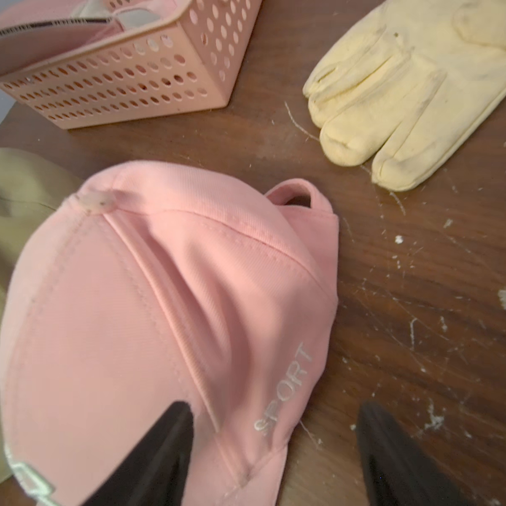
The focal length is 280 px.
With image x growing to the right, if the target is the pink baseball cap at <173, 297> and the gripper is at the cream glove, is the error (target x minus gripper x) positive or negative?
negative
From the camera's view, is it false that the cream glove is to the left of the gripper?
yes
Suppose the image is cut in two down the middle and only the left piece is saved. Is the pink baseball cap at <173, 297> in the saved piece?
yes
